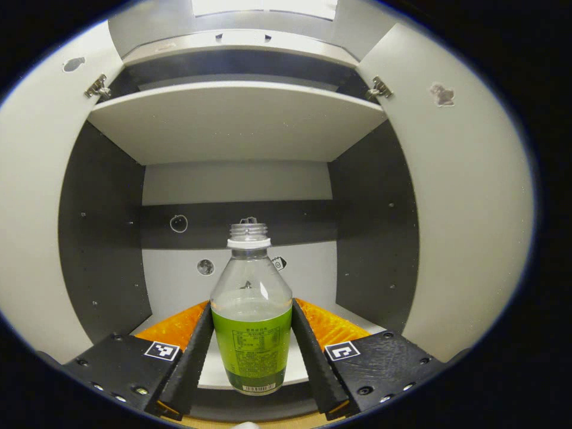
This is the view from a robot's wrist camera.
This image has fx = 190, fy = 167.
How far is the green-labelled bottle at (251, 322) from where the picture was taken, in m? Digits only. 0.099
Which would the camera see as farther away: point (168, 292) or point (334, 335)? point (168, 292)
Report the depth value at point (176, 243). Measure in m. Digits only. 0.372
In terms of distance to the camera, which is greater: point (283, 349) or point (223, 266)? point (223, 266)
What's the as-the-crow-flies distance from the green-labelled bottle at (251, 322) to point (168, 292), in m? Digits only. 0.377
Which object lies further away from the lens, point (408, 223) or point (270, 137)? point (270, 137)
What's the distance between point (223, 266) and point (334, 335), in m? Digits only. 0.359
